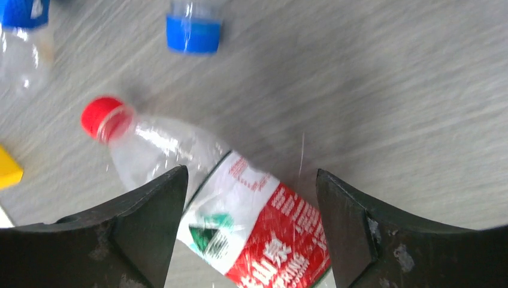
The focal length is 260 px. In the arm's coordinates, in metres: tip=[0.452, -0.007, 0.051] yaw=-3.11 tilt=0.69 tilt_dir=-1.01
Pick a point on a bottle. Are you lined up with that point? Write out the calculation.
Bottle: pixel (245, 216)
Going straight down, the gripper lands at: (250, 174)
Error right in the picture ≈ 0.004 m
Error up in the picture ≈ -0.017 m
Picture right, in the arm's axes = (cos(yaw), sin(yaw)) = (cos(-3.11), sin(-3.11)) = (-1.000, -0.032)
Picture up, in the arm's axes = (-sin(yaw), cos(yaw)) = (0.032, -1.000)
Move = error right · picture right + error up · picture up = 0.004 · (-1.000, -0.032) + (-0.017) · (0.032, -1.000) = (-0.005, 0.017) m
Goal = tip + move = (0.452, -0.007) + (-0.005, 0.017) = (0.447, 0.010) m
Length of the move = √((-0.005)² + 0.017²) = 0.018 m
Lined up (within 0.02 m)? 0.018 < 0.02, so yes
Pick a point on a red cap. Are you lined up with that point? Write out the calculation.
Red cap: pixel (106, 103)
Going straight down, the gripper lands at: (250, 174)
Error right in the picture ≈ -0.105 m
Error up in the picture ≈ 0.035 m
Picture right, in the arm's axes = (cos(yaw), sin(yaw)) = (cos(-3.11), sin(-3.11)) = (-1.000, -0.032)
Picture up, in the arm's axes = (-sin(yaw), cos(yaw)) = (0.032, -1.000)
Move = error right · picture right + error up · picture up = -0.105 · (-1.000, -0.032) + 0.035 · (0.032, -1.000) = (0.106, -0.032) m
Goal = tip + move = (0.452, -0.007) + (0.106, -0.032) = (0.558, -0.039) m
Length of the move = √(0.106² + (-0.032)²) = 0.111 m
Lined up (within 0.02 m)? 0.111 ≥ 0.02, so no
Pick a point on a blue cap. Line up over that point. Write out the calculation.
Blue cap: pixel (193, 33)
Going straight down, the gripper lands at: (250, 174)
Error right in the picture ≈ -0.033 m
Error up in the picture ≈ 0.077 m
Picture right, in the arm's axes = (cos(yaw), sin(yaw)) = (cos(-3.11), sin(-3.11)) = (-1.000, -0.032)
Picture up, in the arm's axes = (-sin(yaw), cos(yaw)) = (0.032, -1.000)
Move = error right · picture right + error up · picture up = -0.033 · (-1.000, -0.032) + 0.077 · (0.032, -1.000) = (0.035, -0.076) m
Goal = tip + move = (0.452, -0.007) + (0.035, -0.076) = (0.487, -0.083) m
Length of the move = √(0.035² + (-0.076)²) = 0.084 m
Already lined up (within 0.02 m)? 0.084 ≥ 0.02, so no
